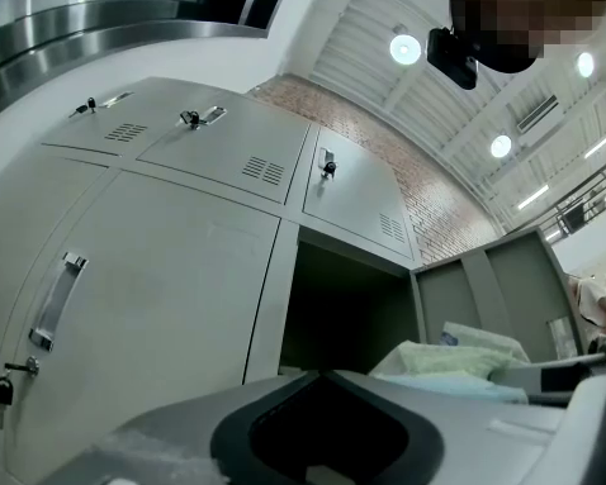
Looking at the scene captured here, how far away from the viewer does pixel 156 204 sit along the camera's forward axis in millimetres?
208

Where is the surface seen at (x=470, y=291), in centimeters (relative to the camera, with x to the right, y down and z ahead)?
(27.4, 7.2, 24.1)

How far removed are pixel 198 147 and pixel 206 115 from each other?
122mm

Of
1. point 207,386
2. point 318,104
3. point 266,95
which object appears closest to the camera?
point 207,386

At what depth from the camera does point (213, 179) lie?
264 mm

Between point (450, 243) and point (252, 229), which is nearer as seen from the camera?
point (252, 229)

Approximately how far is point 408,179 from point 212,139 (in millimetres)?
1943

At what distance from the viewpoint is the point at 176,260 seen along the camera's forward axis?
18.5 centimetres

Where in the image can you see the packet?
[454,356]

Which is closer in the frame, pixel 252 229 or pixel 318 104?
pixel 252 229

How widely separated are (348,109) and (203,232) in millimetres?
2629

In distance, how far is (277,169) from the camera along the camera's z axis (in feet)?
1.089

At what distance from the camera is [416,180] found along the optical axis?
1.858 meters

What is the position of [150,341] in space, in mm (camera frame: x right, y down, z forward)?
(-141, 84, 133)

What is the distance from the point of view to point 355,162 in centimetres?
47.8

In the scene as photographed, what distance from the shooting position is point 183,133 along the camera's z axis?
0.965ft

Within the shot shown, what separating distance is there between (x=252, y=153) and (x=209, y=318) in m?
0.283

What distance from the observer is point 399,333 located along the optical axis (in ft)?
1.031
